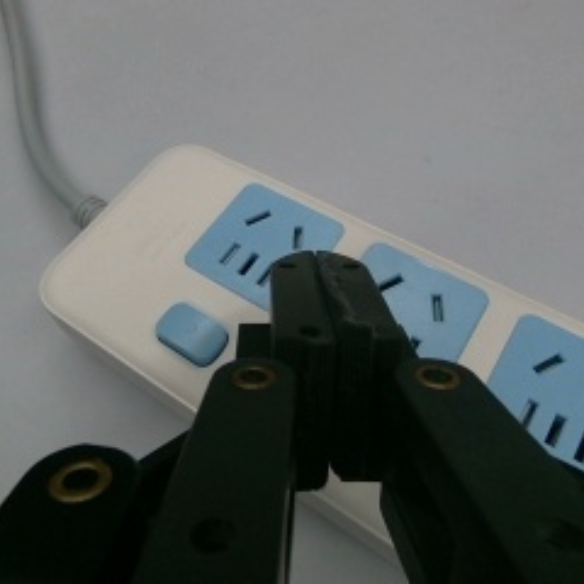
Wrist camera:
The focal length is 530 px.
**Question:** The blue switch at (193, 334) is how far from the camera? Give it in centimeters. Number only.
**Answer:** 13.4

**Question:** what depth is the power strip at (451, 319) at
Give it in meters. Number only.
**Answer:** 0.131

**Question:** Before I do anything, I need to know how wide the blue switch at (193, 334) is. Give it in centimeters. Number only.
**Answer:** 1.2

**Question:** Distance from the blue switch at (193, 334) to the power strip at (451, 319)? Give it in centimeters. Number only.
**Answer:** 6.5

